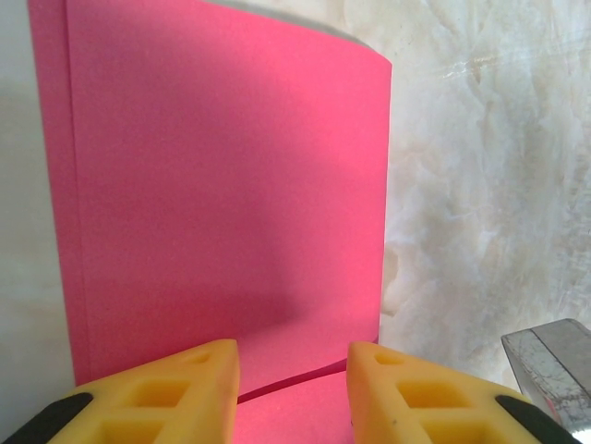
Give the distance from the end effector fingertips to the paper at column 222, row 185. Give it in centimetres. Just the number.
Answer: 4.7
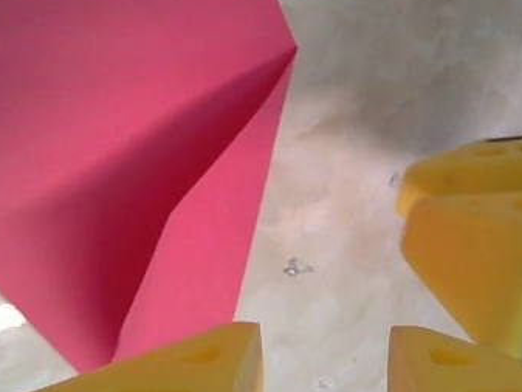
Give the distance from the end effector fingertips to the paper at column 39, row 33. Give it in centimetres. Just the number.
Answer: 8.7
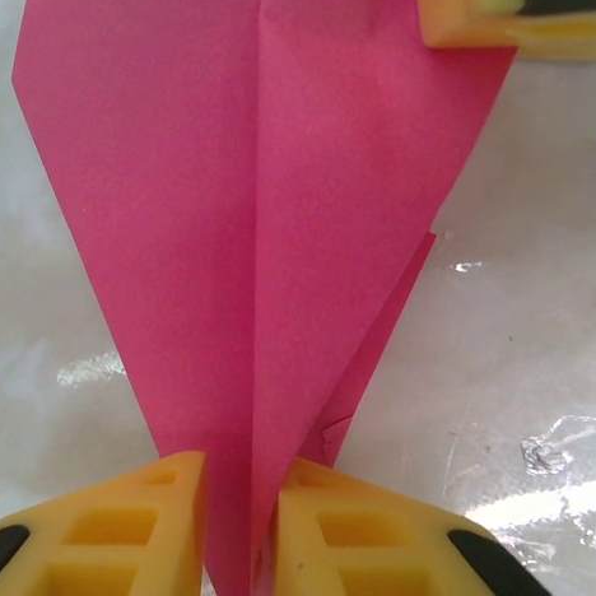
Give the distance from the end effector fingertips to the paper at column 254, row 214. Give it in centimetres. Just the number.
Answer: 5.1
